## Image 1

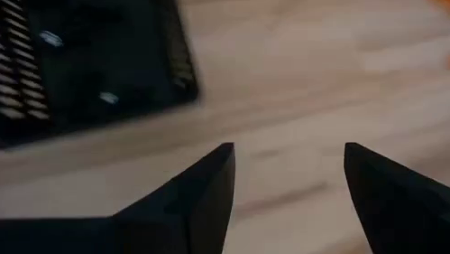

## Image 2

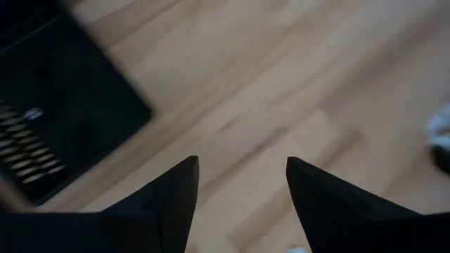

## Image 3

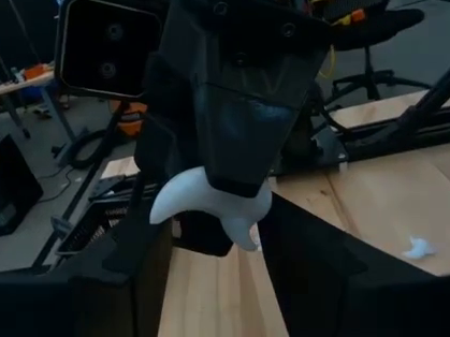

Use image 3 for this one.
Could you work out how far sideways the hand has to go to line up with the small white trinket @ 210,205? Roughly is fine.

It's 5 mm left.

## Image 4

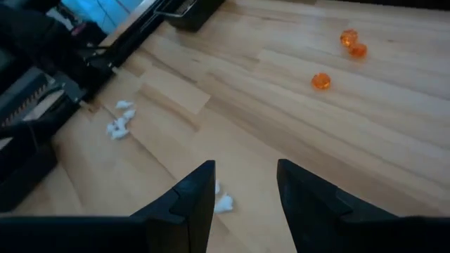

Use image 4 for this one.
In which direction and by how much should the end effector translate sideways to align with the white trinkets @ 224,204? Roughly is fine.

Looks like 15 mm left.

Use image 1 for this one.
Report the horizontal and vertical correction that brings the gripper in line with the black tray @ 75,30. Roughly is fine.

You'd go 148 mm left and 35 mm up.

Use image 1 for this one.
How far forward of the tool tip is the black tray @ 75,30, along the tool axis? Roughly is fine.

117 mm from the fingertips.

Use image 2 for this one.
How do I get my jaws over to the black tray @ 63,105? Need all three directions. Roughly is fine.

It needs 164 mm left, 3 mm up and 110 mm forward.

